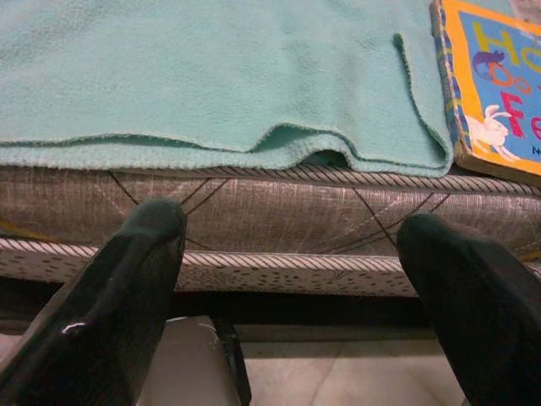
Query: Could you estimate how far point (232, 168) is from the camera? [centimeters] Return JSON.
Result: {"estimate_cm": 19.8}
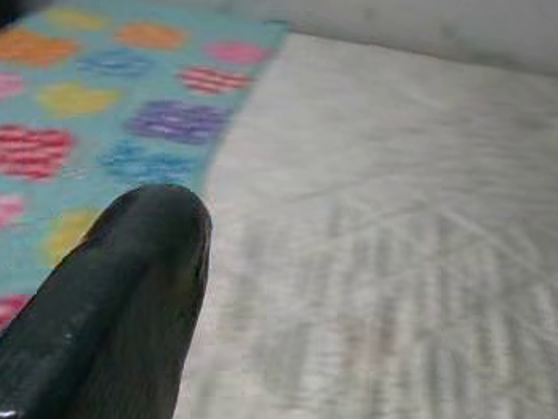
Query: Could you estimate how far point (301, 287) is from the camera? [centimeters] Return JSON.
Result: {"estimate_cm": 74.7}
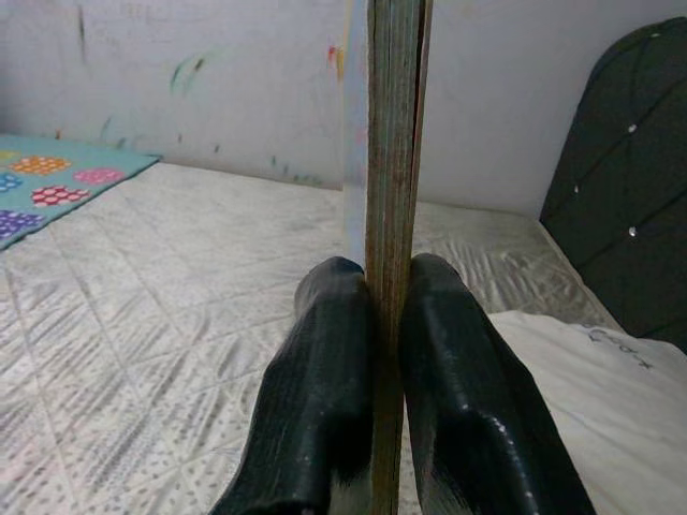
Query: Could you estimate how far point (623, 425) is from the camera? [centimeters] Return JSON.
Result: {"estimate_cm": 44.8}
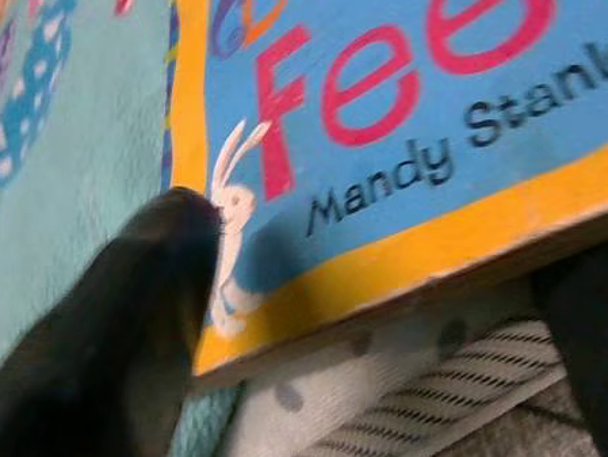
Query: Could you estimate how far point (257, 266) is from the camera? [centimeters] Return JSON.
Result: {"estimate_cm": 11.4}
